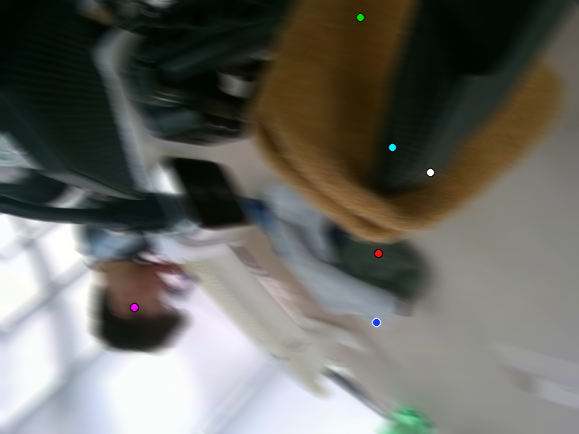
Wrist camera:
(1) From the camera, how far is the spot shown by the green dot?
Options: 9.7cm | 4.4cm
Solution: 9.7cm
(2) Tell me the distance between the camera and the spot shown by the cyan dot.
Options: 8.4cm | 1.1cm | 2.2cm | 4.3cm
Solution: 8.4cm
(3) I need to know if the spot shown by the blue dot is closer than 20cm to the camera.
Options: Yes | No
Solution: No
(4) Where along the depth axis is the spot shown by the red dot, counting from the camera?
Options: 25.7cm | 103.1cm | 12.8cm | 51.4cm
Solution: 25.7cm
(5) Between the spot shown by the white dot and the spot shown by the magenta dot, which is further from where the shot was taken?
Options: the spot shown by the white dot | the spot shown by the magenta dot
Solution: the spot shown by the magenta dot
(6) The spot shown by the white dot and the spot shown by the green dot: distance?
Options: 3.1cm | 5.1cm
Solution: 5.1cm
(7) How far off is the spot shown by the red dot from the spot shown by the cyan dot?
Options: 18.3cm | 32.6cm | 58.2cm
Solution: 18.3cm
